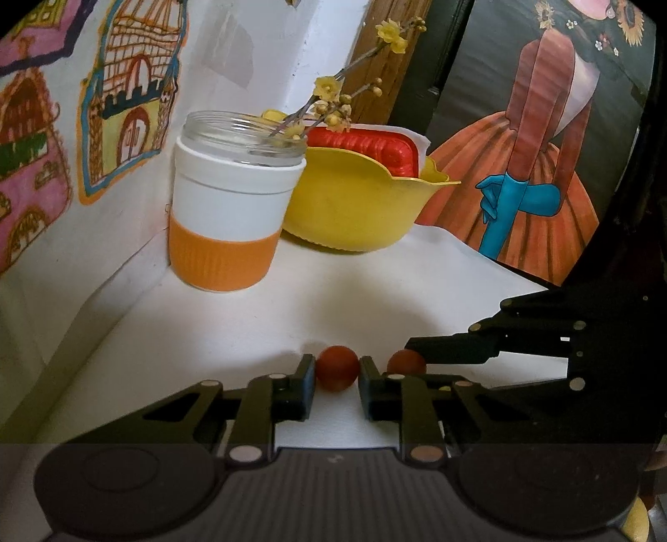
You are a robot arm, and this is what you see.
Distance of point 512,247 from camera < 10 inches?
[a] Yes
[b] No

b

Let me check the distance from point 394,161 to point 225,309.
[a] 23.9 inches
[b] 7.1 inches
[c] 3.9 inches
[d] 13.1 inches

b

Find the distance between point 225,309 and the camera.
[a] 31.9 inches
[b] 7.4 inches
[c] 3.6 inches
[d] 15.4 inches

b

From where the camera stands, is point 394,161 or point 141,303 closer?
[a] point 394,161
[b] point 141,303

b

